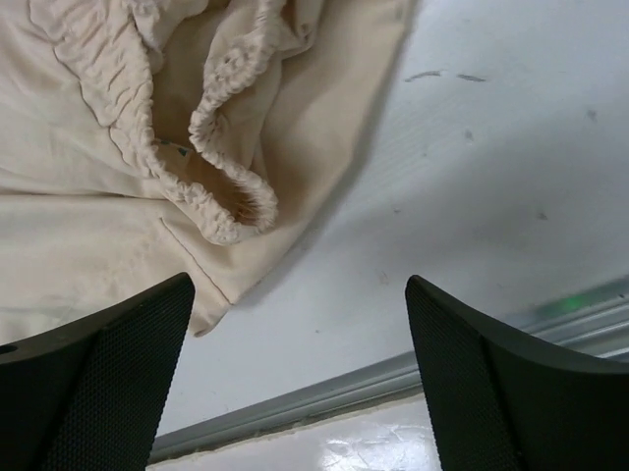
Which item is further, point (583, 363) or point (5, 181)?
point (5, 181)

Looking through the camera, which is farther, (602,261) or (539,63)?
(602,261)

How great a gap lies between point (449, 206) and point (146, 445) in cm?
17.2

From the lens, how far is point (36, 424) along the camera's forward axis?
0.066m

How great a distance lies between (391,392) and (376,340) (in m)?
0.049

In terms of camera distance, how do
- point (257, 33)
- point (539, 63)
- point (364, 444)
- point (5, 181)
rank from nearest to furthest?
point (257, 33) → point (539, 63) → point (5, 181) → point (364, 444)

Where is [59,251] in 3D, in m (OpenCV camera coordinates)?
(-0.180, 0.007, 0.269)

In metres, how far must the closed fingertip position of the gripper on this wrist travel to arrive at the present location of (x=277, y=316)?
0.134

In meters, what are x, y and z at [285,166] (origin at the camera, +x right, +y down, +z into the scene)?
(-0.016, -0.042, 0.215)

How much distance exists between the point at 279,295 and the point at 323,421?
0.119 meters

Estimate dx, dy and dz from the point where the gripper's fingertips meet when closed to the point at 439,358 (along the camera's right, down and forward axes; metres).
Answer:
(0.042, 0.017, -0.039)

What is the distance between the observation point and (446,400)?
10.5cm

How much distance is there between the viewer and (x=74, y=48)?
7.13 inches

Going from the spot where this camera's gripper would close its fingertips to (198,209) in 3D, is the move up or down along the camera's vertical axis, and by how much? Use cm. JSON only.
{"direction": "up", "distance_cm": 3.3}

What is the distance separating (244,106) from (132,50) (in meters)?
0.055

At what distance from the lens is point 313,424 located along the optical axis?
314 millimetres

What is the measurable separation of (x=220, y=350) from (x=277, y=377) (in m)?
0.051

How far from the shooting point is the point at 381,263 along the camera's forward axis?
232mm

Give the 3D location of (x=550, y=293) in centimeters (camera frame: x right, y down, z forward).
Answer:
(13.0, 2.9, 20.9)

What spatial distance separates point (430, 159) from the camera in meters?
0.197

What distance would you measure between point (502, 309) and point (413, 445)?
13.5 centimetres

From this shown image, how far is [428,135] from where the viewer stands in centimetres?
19.2

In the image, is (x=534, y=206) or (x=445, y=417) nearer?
(x=445, y=417)

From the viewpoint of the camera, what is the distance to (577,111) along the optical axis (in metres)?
0.169

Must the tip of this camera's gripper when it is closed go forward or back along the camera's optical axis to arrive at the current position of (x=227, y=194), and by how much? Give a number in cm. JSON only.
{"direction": "forward", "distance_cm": 5.3}

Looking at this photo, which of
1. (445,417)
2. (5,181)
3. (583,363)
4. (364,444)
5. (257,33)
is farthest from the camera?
(364,444)

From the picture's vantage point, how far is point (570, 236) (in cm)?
19.3
